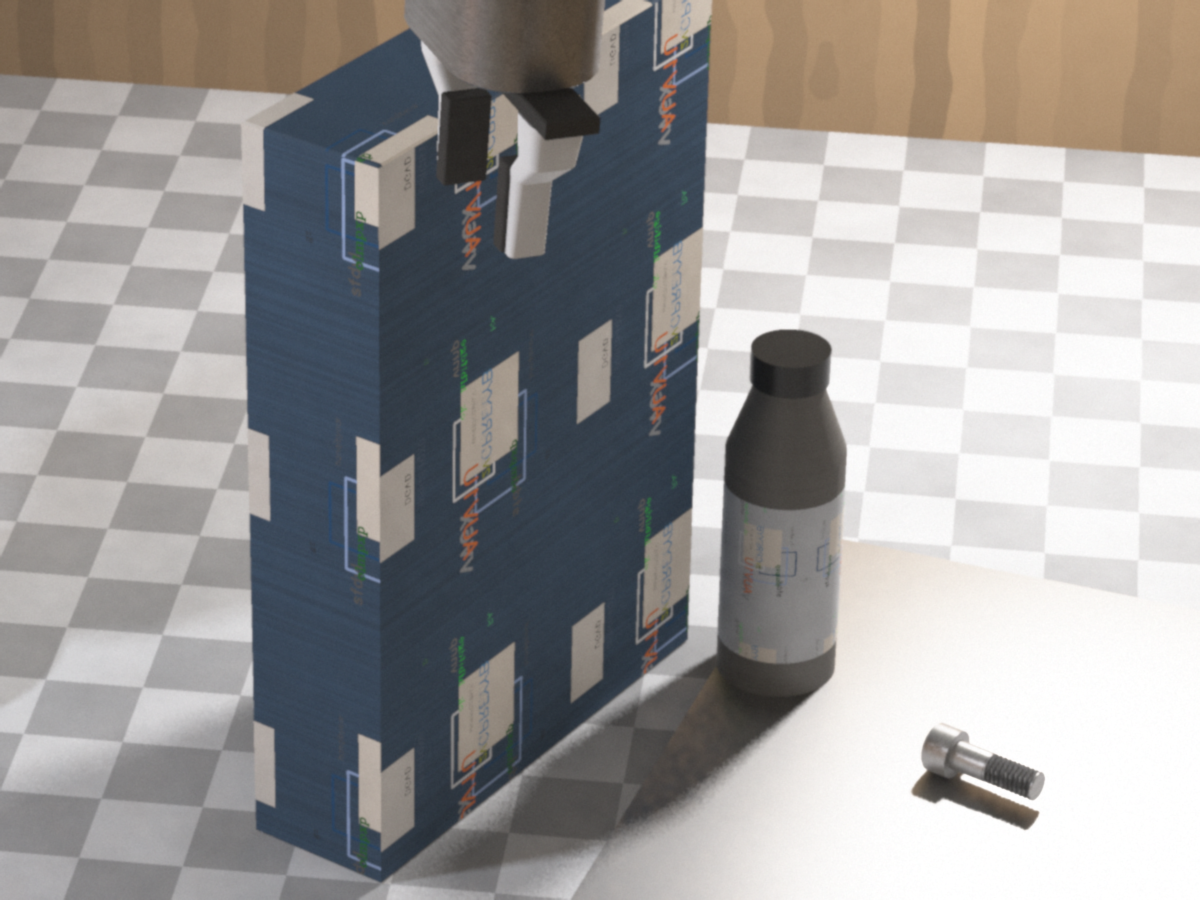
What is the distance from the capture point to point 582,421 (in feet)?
5.199

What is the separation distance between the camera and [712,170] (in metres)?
2.063

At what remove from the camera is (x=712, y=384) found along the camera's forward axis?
1885mm

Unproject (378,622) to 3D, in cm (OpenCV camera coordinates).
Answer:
(-7.6, 5.9, 150.9)

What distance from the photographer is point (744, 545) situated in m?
1.645

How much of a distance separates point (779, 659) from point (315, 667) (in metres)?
0.210

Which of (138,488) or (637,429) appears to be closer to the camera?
(637,429)

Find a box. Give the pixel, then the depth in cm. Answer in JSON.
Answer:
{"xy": [463, 435], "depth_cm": 151.7}

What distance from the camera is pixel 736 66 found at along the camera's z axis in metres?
2.090

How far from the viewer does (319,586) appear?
1.518 metres

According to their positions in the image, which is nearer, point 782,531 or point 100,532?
point 782,531

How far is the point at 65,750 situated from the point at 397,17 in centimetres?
57.2

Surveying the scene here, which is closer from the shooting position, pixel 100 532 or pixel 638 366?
pixel 638 366

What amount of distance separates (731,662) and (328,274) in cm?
29.5

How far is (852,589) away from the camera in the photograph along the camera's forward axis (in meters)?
1.740

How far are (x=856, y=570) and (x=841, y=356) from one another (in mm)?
179

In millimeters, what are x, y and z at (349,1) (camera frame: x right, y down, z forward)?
(-119, -213, 2096)

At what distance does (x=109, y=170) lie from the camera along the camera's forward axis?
204.9 cm
